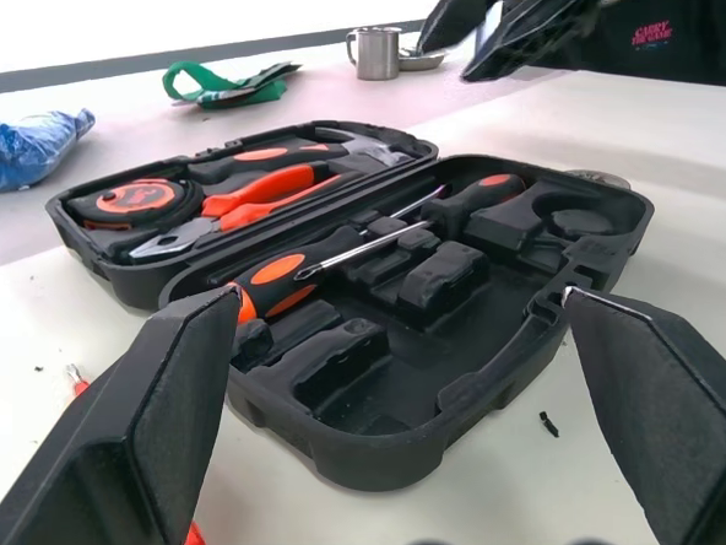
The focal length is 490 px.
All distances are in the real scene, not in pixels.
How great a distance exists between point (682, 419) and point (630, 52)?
93.3 centimetres

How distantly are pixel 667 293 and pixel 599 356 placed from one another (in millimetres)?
182

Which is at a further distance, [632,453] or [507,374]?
[507,374]

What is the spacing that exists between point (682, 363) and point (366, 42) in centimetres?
74.2

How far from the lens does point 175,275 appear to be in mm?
226

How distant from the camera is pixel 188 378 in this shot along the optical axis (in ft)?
0.24

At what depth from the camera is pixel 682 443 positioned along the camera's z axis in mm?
66

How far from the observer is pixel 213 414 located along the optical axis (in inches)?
3.36

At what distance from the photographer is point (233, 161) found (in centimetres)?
34.3

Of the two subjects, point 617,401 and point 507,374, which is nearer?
point 617,401

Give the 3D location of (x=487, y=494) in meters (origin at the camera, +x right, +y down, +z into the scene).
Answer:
(0.038, 0.068, 0.146)

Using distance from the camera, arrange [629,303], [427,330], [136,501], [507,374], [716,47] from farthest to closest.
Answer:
[716,47] → [427,330] → [507,374] → [629,303] → [136,501]

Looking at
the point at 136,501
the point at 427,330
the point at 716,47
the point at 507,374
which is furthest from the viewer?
the point at 716,47

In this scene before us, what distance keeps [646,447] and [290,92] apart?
26.93 inches

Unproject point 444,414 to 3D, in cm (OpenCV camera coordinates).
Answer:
(2.5, 4.3, 14.8)

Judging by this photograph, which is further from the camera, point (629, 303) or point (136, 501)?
point (629, 303)

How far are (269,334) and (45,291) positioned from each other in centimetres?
14.3

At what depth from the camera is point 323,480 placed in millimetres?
152

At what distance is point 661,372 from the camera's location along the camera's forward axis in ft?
0.23

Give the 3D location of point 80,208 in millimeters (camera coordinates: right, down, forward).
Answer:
(-165, -38, 282)

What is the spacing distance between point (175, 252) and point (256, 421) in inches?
4.62

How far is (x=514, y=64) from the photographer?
232mm

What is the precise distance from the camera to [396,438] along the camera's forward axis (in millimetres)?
142
